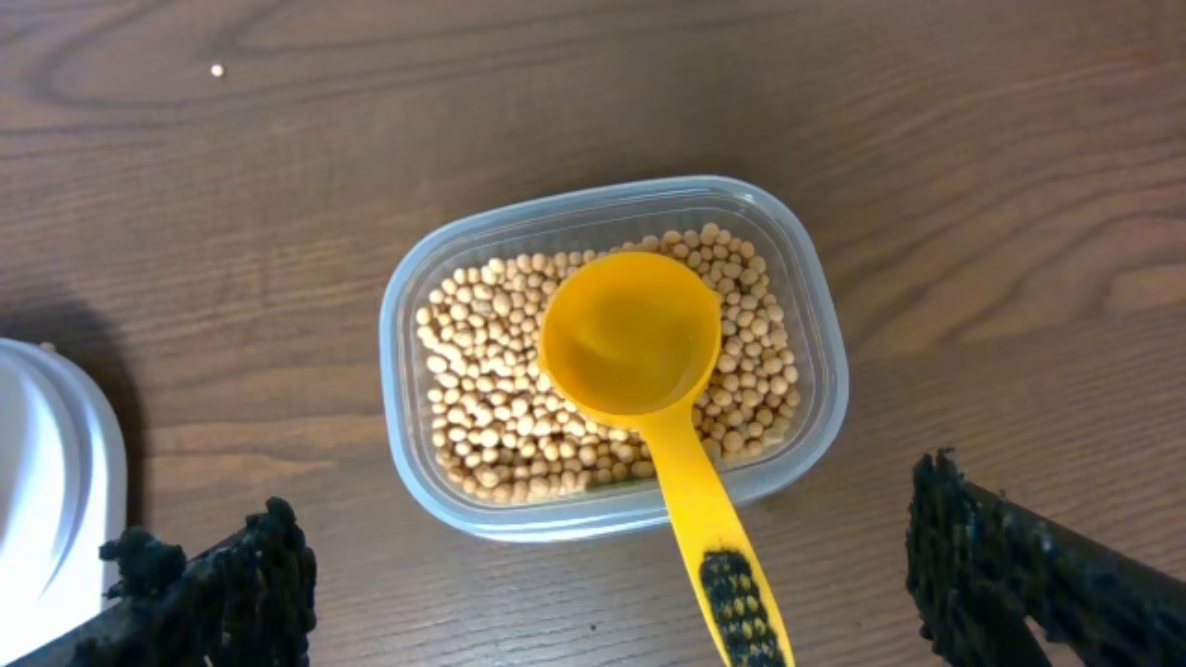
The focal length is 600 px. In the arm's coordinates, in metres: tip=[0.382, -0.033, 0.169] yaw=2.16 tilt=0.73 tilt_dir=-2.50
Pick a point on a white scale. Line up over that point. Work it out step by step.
White scale: pixel (63, 465)
Going straight down, the gripper lands at: (602, 531)
Offset right in the picture ≈ -0.227 m
Offset up in the picture ≈ 0.022 m
Picture right, in the arm's axes = (cos(yaw), sin(yaw)) = (cos(2.16), sin(2.16)) = (-0.556, 0.831)
Picture up, in the arm's axes = (-sin(yaw), cos(yaw)) = (-0.831, -0.556)
Move = offset right * picture right + offset up * picture up = -0.227 * (-0.556, 0.831) + 0.022 * (-0.831, -0.556) = (0.108, -0.201) m
Target = tip + move = (0.382, -0.033) + (0.108, -0.201) = (0.490, -0.234) m
Length of the move = sqrt(0.108^2 + (-0.201)^2) = 0.228 m
Lined up already (within 0.02 m)? 0.228 >= 0.02, so no
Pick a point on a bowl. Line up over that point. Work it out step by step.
Bowl: pixel (590, 219)
Going straight down, the gripper lands at: (602, 531)
Offset right in the picture ≈ -0.004 m
Offset up in the picture ≈ 0.112 m
Picture right, in the arm's axes = (cos(yaw), sin(yaw)) = (cos(2.16), sin(2.16)) = (-0.556, 0.831)
Picture up, in the arm's axes = (-sin(yaw), cos(yaw)) = (-0.831, -0.556)
Move = offset right * picture right + offset up * picture up = -0.004 * (-0.556, 0.831) + 0.112 * (-0.831, -0.556) = (-0.091, -0.066) m
Target = tip + move = (0.382, -0.033) + (-0.091, -0.066) = (0.291, -0.099) m
Length of the move = sqrt((-0.091)^2 + (-0.066)^2) = 0.112 m
Lined up already (within 0.02 m)? 0.112 >= 0.02, so no
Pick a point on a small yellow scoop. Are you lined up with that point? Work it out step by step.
Small yellow scoop: pixel (632, 321)
Going straight down, the gripper lands at: (602, 531)
Offset right in the picture ≈ 0.011 m
Offset up in the picture ≈ 0.078 m
Picture right, in the arm's axes = (cos(yaw), sin(yaw)) = (cos(2.16), sin(2.16)) = (-0.556, 0.831)
Picture up, in the arm's axes = (-sin(yaw), cos(yaw)) = (-0.831, -0.556)
Move = offset right * picture right + offset up * picture up = 0.011 * (-0.556, 0.831) + 0.078 * (-0.831, -0.556) = (-0.071, -0.034) m
Target = tip + move = (0.382, -0.033) + (-0.071, -0.034) = (0.311, -0.067) m
Length of the move = sqrt((-0.071)^2 + (-0.034)^2) = 0.079 m
Lined up (within 0.02 m)? 0.079 >= 0.02, so no
